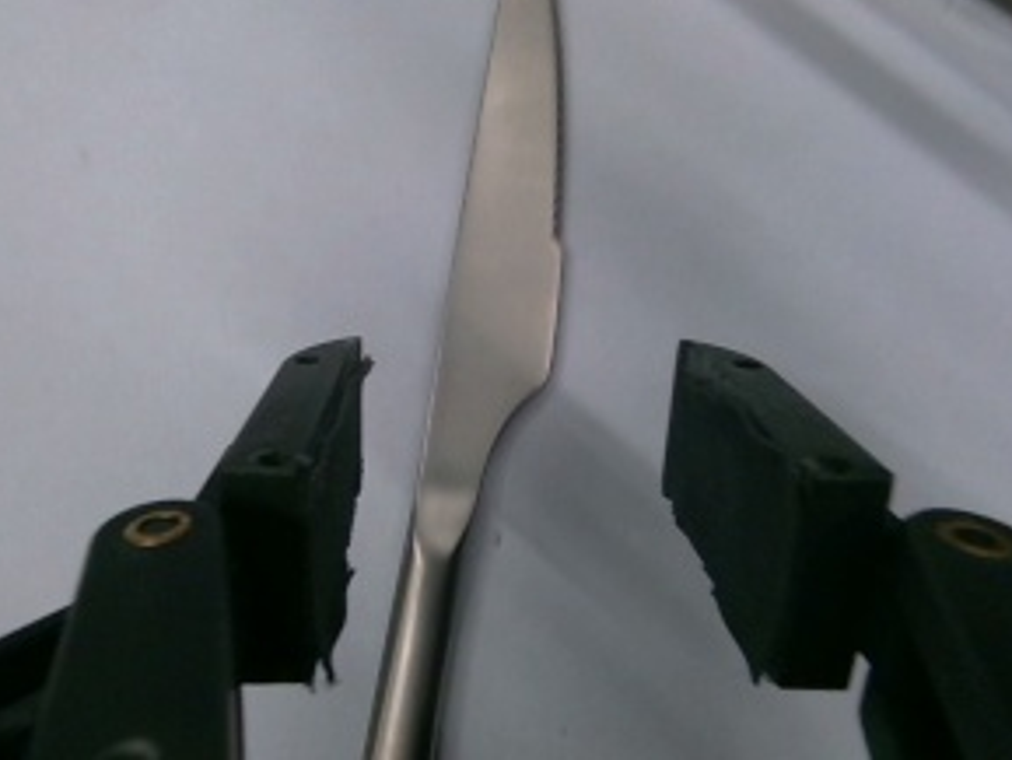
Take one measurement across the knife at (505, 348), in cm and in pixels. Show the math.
True size ≈ 2.0 cm
Edges: (445, 338), (552, 357)
Size in the image = √((552 − 445)² + (357 − 338)²) = 109 px
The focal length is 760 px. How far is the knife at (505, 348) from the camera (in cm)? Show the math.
Distance from the camera = focal length × true size / size in the image = 760 × 2.0 / 109 = 13.9 cm
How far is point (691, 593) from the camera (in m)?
0.135
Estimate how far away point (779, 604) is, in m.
0.072
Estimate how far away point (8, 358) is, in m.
0.148
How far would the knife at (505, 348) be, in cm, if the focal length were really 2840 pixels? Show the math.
Distance from the camera = focal length × true size / size in the image = 2840 × 2.0 / 109 = 52.1 cm
